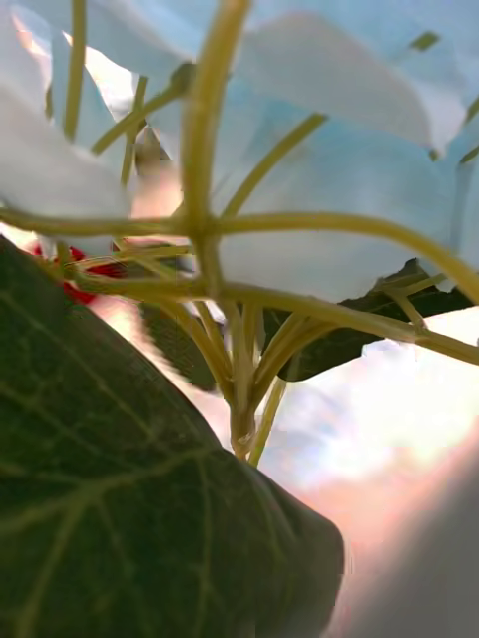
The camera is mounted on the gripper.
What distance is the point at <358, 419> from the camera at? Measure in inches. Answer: 9.3
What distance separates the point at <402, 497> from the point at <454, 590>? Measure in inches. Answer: 1.8
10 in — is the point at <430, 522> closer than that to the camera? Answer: Yep.
